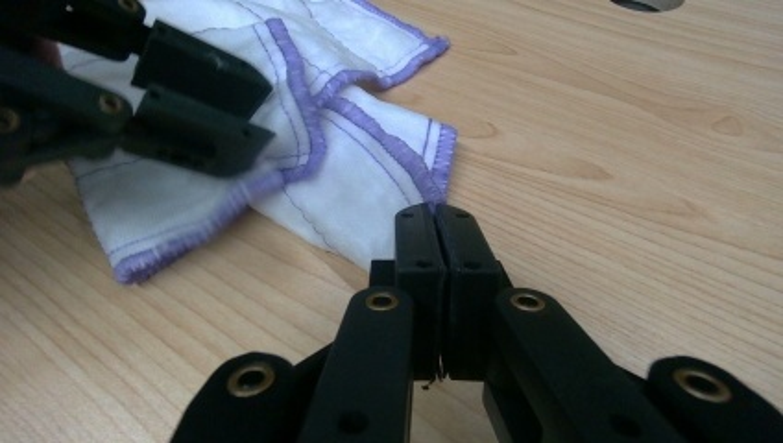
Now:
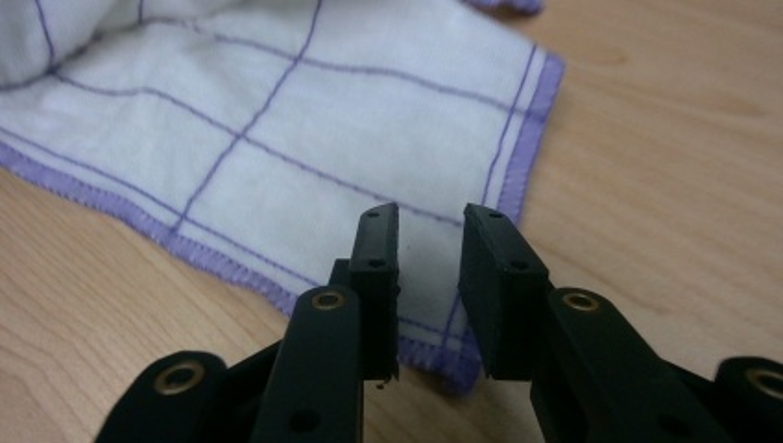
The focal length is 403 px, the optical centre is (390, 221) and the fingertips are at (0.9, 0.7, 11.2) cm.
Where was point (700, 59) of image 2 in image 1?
[560, 129]
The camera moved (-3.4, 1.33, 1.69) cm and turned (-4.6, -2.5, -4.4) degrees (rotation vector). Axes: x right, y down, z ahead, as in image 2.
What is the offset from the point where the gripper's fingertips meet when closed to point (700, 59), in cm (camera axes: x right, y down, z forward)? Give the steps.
In image 1: (560, 129)
Lens distortion: small
With the camera's turn undone = (560, 129) rotated by (4.6, 2.5, 4.4) degrees = (593, 107)
Parallax in x = 593 - 700 = -107 px
Pixels from centre = 593 - 390 = 203 px
Depth = (focal length * move right - pixels from centre * move ahead) / parallax = (403 * (-3.4) - 203 * 1.69) / (-107) = (-1370.2 - 343.07) / (-107) = -1713.27 / (-107) = 16.0 cm
Right of the camera: about 12.5 cm
Down from the camera: about -6.5 cm
From the fingertips = (right, down, depth) - fingertips = (12.5, -6.5, 16.0) - (0.9, 0.7, 11.2) = (11.6, -7.2, 4.8) cm
Between the fingers? no
